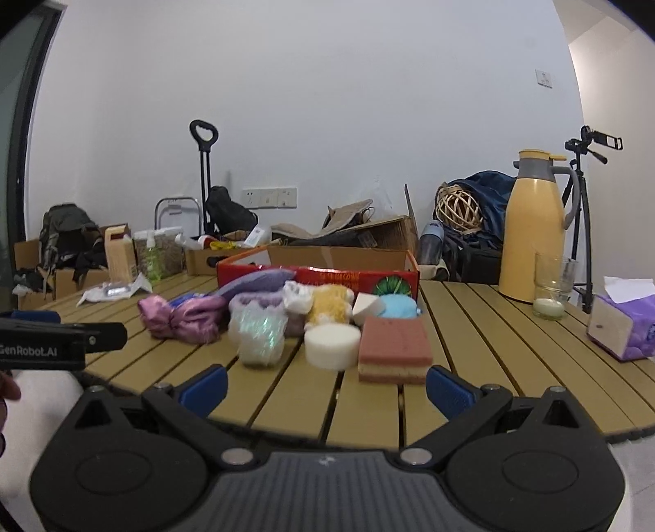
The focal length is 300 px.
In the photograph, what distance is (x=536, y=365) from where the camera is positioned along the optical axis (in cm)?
28.3

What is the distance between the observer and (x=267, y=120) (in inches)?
44.72

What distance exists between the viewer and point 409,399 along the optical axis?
0.819ft

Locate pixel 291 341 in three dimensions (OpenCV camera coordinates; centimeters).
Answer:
(-4.4, 5.4, 36.3)

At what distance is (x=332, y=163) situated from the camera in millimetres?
1152

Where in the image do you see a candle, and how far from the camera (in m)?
[551,293], 0.415 m

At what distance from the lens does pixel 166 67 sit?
1.09 meters

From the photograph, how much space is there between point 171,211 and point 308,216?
69.7cm

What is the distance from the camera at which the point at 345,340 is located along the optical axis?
301 mm

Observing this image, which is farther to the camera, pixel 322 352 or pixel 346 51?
pixel 346 51

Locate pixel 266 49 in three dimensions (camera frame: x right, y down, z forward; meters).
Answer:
(-0.282, -1.121, 1.030)

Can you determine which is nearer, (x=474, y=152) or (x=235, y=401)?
(x=235, y=401)

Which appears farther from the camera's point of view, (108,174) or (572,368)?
(108,174)

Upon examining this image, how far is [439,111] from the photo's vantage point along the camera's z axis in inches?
40.04

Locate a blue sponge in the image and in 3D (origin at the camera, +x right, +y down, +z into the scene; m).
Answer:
(397, 307), at (0.087, 0.015, 0.377)

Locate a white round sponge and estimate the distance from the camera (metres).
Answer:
(332, 346), 0.296 metres

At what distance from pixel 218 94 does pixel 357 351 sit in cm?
139.0

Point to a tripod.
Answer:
(586, 197)

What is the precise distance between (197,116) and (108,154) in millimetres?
640

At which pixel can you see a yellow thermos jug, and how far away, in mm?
[532,225], 462 mm

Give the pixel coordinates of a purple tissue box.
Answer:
(624, 323)

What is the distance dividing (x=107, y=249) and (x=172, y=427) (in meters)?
0.77

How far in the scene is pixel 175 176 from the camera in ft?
4.13
